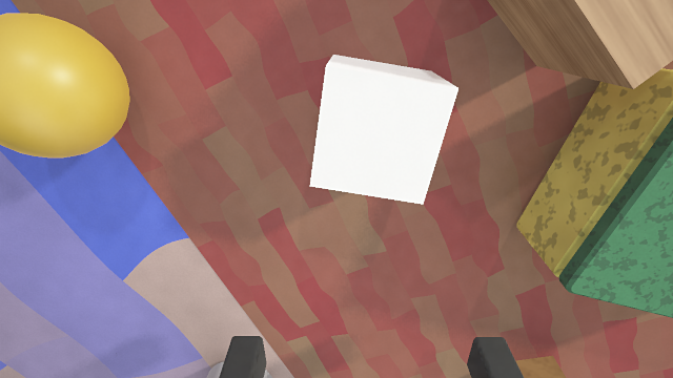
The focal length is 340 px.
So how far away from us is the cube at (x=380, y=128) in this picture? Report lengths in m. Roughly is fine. The camera is 0.09 m from the cube at (x=380, y=128).
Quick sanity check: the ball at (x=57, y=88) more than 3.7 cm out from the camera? Yes
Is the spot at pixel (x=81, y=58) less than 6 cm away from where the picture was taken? No
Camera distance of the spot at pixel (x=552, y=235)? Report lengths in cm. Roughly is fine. It's roughly 11 cm from the lens.
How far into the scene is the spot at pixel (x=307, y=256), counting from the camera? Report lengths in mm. Maybe 149 mm.
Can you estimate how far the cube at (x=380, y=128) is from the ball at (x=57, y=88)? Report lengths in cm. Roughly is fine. About 8 cm, straight-line.
